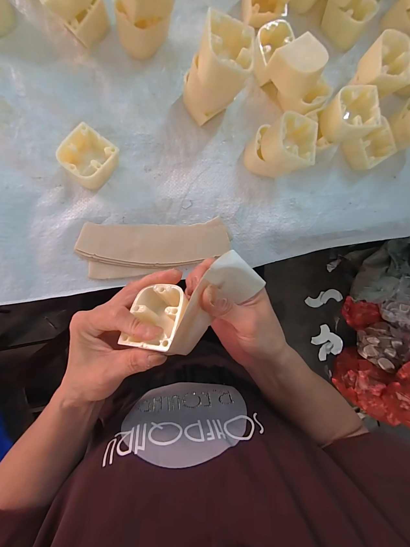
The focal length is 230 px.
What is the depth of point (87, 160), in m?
0.26
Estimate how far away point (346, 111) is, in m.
0.28
